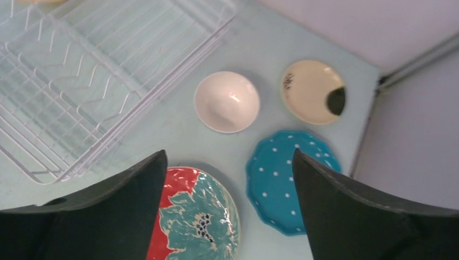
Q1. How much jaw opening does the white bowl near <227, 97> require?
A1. 12.0 centimetres or so.

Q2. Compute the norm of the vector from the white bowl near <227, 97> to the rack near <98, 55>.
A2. 27.3 centimetres or so.

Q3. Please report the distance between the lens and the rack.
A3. 46.6 centimetres or so.

